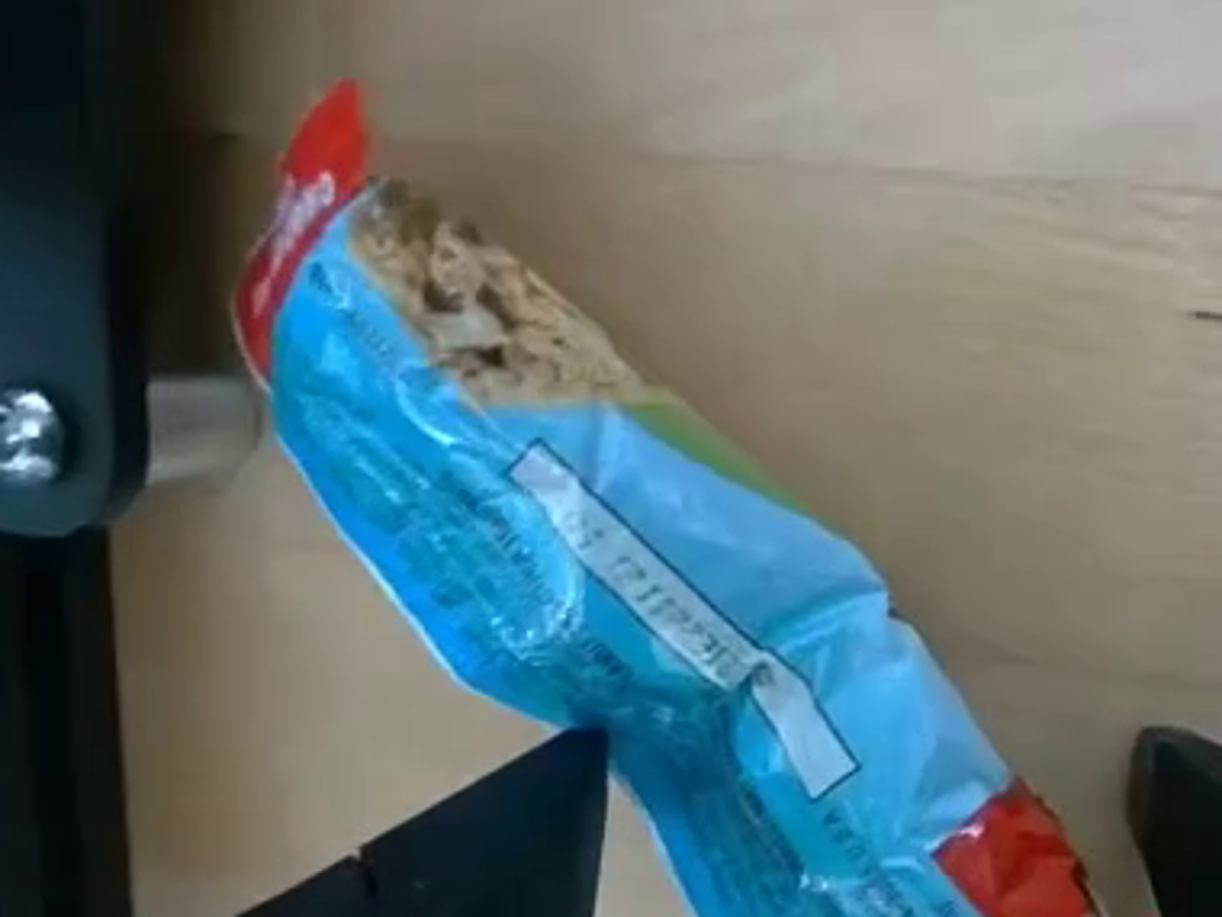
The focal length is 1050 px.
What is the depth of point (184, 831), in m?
0.15
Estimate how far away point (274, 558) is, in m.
0.13
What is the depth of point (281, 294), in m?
0.10
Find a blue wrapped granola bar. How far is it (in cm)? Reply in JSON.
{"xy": [667, 696], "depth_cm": 9.4}
